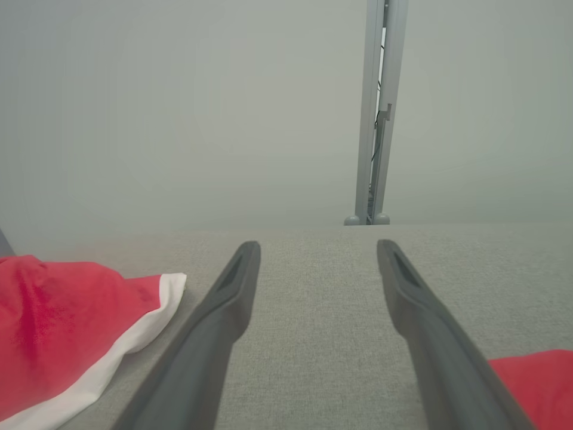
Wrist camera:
Between the surface at (104,324) and the surface at (299,150), the greater distance from the camera belongs to the surface at (299,150).
The camera is separated from the surface at (173,157) by sixty-nine centimetres.
The direct distance between the surface at (495,332) and the surface at (104,324) works out to thirty-two centimetres.
Of the surface at (432,195) and the surface at (390,15), the camera is closer to the surface at (390,15).
The distance from the camera to the surface at (495,332) is twenty-two centimetres.
From the viewpoint of this photo, the surface at (557,174) is sixty-one centimetres away.
The segment joining the surface at (432,195) and the surface at (299,150) has a length of thirty-four centimetres.
